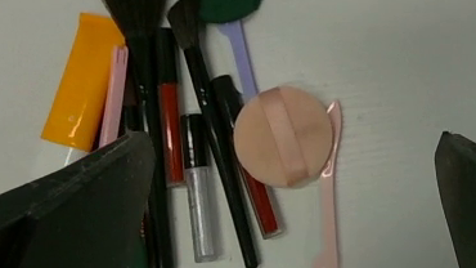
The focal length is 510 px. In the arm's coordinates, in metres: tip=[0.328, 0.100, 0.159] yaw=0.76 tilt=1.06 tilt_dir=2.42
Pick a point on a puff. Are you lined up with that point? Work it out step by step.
Puff: at (284, 137)
Going straight down, the gripper lands at: (338, 159)
Offset right in the picture ≈ -0.029 m
Offset up in the picture ≈ 0.013 m
Picture right, in the arm's axes = (cos(yaw), sin(yaw)) = (cos(0.76), sin(0.76)) = (0.725, 0.689)
Picture up, in the arm's axes = (-sin(yaw), cos(yaw)) = (-0.689, 0.725)
Move = offset right × picture right + offset up × picture up = -0.029 × (0.725, 0.689) + 0.013 × (-0.689, 0.725) = (-0.030, -0.011) m
New position = tip + move = (0.328, 0.100) + (-0.030, -0.011) = (0.298, 0.089) m
Length of the move = √((-0.030)² + (-0.011)²) = 0.032 m
Lined up (within 0.02 m)? 0.032 ≥ 0.02, so no
